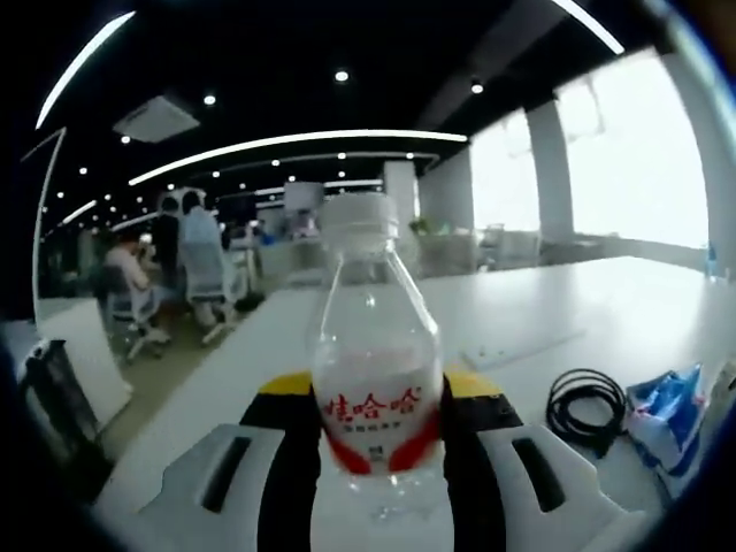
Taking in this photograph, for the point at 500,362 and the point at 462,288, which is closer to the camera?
the point at 500,362

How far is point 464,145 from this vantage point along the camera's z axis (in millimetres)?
4158

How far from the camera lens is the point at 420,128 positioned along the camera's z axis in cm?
375.7

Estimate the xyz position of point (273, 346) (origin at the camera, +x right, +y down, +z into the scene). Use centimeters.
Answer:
(-19.7, 14.4, 41.5)

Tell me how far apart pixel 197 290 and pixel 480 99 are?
13.653 ft

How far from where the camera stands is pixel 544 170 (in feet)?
7.685

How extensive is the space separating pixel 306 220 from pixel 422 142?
3.173 meters

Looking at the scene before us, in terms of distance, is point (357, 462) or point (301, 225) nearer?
point (357, 462)

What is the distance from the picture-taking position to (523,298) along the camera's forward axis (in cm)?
59.6

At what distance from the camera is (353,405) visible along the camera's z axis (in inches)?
2.81

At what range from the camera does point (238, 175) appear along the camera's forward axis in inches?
181.35

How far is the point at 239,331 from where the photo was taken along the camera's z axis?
0.479 meters

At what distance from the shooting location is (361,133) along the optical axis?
3446 millimetres

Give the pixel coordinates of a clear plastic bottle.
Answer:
(377,332)

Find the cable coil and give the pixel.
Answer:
[588,403]

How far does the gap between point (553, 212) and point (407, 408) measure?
3159 millimetres

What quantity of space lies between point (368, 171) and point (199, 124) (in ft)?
12.641

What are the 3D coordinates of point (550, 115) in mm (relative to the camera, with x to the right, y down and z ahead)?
(2097, -1875, 1955)

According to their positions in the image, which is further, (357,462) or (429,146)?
(429,146)
